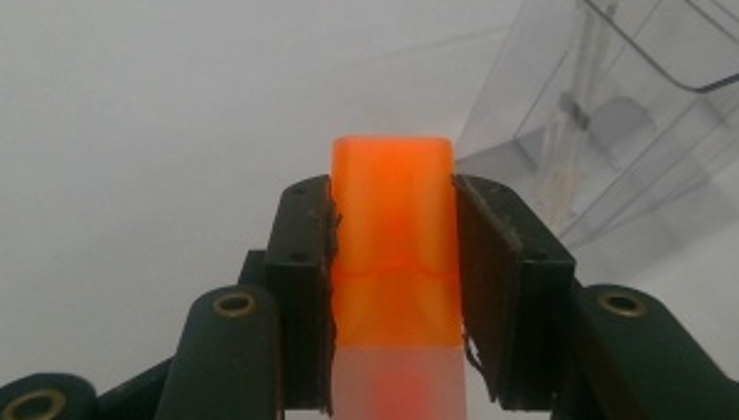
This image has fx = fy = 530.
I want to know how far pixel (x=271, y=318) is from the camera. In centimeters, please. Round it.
7 cm
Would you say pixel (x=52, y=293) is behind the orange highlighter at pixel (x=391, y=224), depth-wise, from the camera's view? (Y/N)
Y
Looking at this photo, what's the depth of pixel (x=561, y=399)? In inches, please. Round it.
3 in
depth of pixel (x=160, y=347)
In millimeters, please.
176 mm
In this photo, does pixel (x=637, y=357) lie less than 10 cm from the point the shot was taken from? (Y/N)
Y
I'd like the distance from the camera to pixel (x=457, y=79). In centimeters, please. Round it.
28 cm
